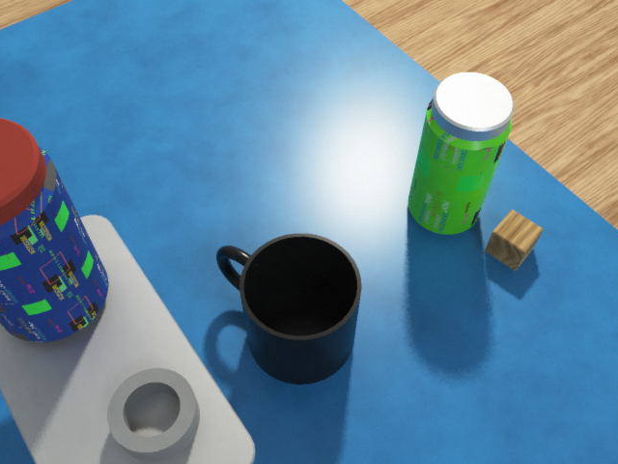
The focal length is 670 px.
Q: the camera and the jar located at (14, 230) less than 600 millimeters apart? (yes/no)
A: yes
Q: the camera and the mug located at (296, 304) less than 1000 millimeters apart? (yes/no)
A: yes
Q: the camera and pixel (42, 345) less than 200 millimeters apart? (yes/no)
A: no
Q: the camera and pixel (520, 183) less than 300 millimeters apart? (yes/no)
A: no
